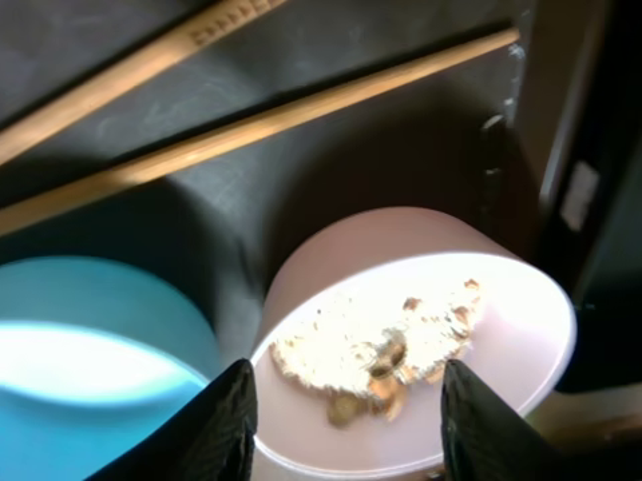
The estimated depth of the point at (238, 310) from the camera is 186 mm.
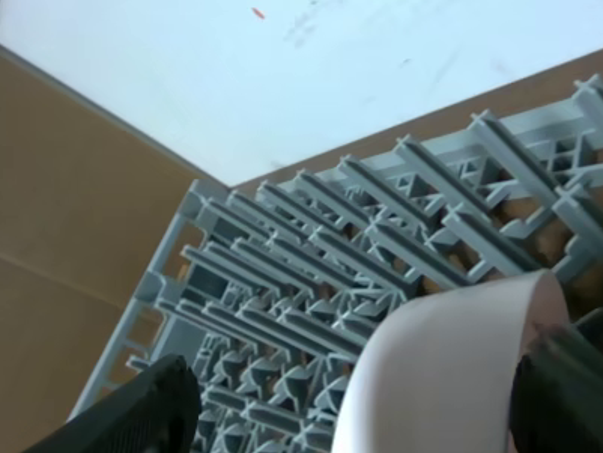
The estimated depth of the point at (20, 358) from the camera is 592 mm.
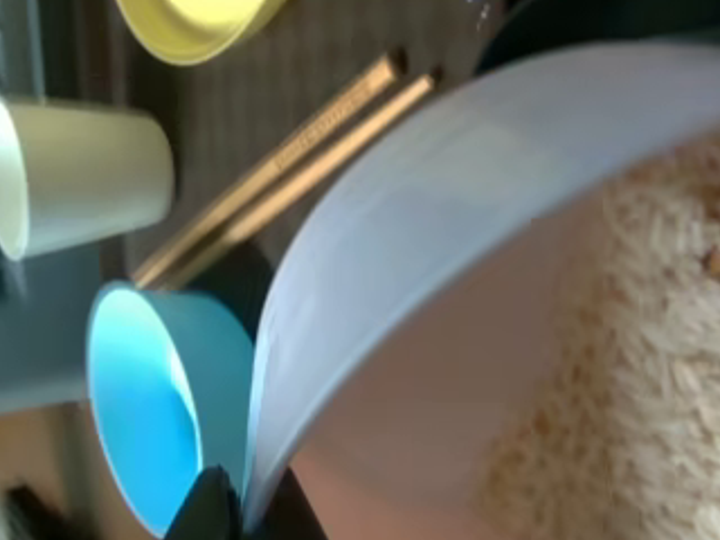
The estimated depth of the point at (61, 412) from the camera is 569 mm.
